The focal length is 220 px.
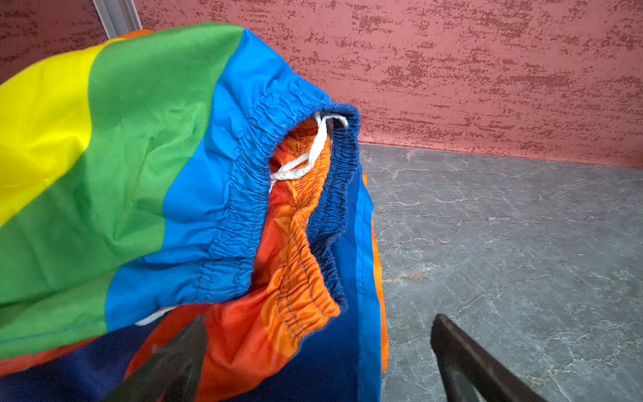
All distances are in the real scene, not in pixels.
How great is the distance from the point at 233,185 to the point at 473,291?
248 millimetres

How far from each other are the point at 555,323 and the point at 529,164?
318 millimetres

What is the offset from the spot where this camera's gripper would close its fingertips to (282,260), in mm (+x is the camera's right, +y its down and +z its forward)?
(-21, -18, 39)

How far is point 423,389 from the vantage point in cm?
16.8

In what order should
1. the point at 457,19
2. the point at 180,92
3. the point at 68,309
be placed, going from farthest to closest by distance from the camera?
1. the point at 457,19
2. the point at 180,92
3. the point at 68,309

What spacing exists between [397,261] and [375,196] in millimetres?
99

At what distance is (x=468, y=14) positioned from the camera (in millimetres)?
324

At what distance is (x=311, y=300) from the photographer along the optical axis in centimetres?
10.1

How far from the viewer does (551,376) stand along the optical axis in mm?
182

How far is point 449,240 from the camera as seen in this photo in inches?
10.78

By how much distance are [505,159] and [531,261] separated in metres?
0.234

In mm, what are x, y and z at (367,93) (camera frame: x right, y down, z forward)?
(85, -174, 398)

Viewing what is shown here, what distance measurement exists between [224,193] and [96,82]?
73 millimetres

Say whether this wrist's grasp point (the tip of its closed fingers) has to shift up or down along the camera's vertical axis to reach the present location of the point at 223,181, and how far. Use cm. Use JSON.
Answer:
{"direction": "up", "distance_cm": 6.0}

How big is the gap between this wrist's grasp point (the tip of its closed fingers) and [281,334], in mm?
21

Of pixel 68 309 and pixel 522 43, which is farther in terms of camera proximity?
pixel 522 43

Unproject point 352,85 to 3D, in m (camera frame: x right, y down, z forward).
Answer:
(0.057, -0.184, 0.390)

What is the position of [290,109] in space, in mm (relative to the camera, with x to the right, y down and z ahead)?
(-17, -49, 131)

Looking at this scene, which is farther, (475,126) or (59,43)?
(475,126)

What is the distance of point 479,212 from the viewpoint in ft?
1.034

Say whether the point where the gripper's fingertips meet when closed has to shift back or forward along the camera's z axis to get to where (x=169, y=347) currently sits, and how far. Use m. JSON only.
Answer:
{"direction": "back", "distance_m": 0.018}

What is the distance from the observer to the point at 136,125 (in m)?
0.111

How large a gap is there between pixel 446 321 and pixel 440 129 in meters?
0.433

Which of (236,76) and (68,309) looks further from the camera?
(236,76)

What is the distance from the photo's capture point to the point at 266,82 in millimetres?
130

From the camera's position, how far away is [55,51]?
261 millimetres

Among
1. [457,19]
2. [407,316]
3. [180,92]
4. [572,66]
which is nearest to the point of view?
[180,92]
